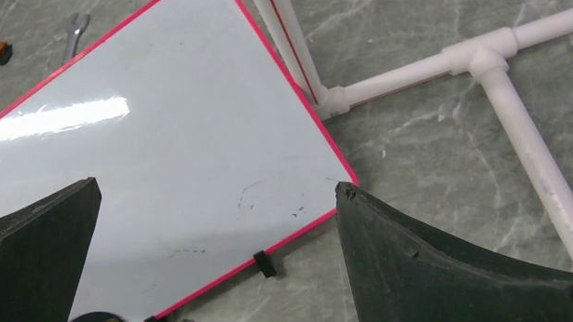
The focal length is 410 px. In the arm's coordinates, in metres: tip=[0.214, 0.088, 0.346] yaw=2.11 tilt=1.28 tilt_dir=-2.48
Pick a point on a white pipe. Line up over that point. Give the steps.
White pipe: pixel (566, 213)
Spot straight below the gripper: (345, 265)
Error right in the image ~ 0.202 m
Error up in the image ~ 0.034 m
Image right, in the arm's axes = (cos(yaw), sin(yaw)) = (cos(2.11), sin(2.11)) = (-0.513, 0.858)
Image up, in the arm's axes = (-sin(yaw), cos(yaw)) = (-0.858, -0.513)
Move = error right * image right + error up * image up = 0.202 * (-0.513, 0.858) + 0.034 * (-0.858, -0.513) = (-0.133, 0.156) m
Target = tip + move = (0.214, 0.088) + (-0.133, 0.156) = (0.081, 0.244) m
Length of the move = sqrt((-0.133)**2 + 0.156**2) = 0.205 m
Already lined up (within 0.02 m)? 0.205 >= 0.02, so no
